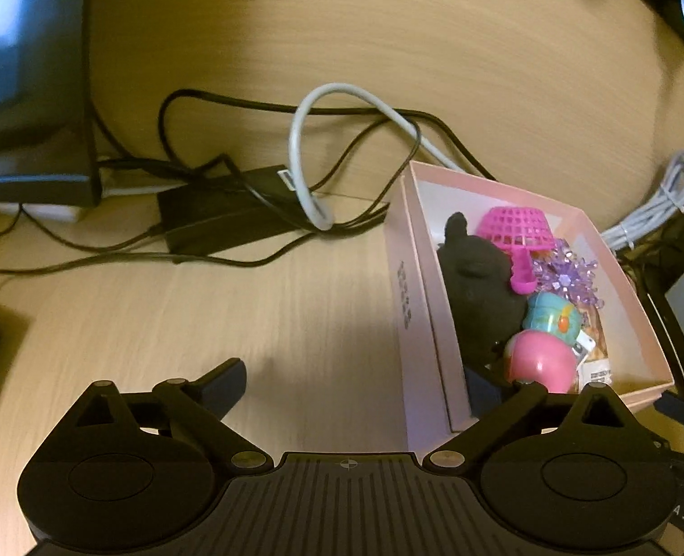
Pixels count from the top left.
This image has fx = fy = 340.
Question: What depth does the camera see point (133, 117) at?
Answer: About 0.240 m from the camera.

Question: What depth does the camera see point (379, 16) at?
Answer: About 0.193 m from the camera.

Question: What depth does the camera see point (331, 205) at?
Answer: About 0.304 m from the camera.

